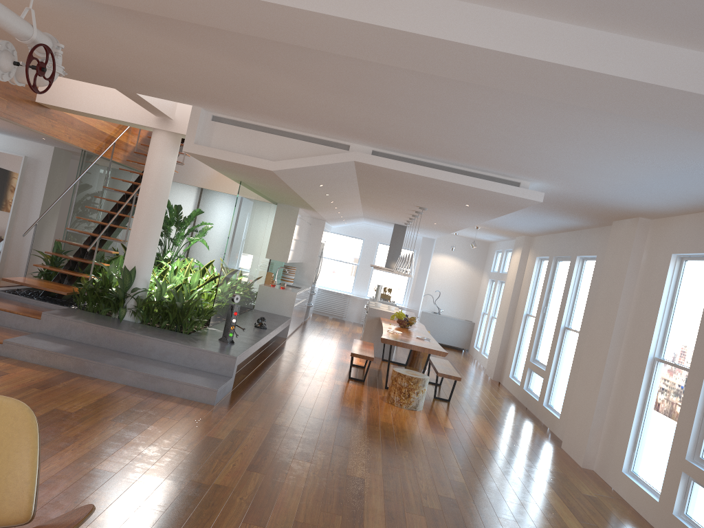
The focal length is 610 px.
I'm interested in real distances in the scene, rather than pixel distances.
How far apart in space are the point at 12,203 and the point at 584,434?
935 cm

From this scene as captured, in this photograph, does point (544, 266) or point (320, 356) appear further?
point (544, 266)

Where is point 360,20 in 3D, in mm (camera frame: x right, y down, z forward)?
(37, -1033, 2592)

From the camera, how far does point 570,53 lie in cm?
257

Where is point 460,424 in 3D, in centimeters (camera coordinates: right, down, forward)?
(127, 188, 714)

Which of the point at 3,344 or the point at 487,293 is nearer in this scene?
the point at 3,344

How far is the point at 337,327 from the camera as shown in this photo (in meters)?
13.8

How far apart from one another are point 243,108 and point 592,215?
4.14m

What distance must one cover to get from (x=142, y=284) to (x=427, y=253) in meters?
9.56

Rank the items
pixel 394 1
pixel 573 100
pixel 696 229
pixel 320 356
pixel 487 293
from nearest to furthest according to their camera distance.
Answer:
pixel 394 1, pixel 573 100, pixel 696 229, pixel 320 356, pixel 487 293

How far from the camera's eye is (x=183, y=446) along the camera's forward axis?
4504 millimetres

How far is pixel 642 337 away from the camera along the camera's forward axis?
19.7 ft

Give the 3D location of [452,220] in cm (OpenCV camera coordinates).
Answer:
(154, -67, 941)

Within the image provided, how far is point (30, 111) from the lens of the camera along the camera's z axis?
22.7 ft

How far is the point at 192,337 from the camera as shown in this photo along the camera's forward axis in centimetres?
682

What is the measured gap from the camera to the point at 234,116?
5.86m

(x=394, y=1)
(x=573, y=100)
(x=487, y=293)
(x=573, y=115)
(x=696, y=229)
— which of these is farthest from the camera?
(x=487, y=293)

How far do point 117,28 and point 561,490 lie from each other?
5127 mm

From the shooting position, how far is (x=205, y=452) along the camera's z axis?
448 centimetres

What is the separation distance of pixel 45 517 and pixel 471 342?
12.2 meters

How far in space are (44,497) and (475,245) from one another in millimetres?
9231

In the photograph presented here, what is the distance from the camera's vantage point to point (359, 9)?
2.59 metres

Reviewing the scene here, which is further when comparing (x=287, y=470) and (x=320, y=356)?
(x=320, y=356)
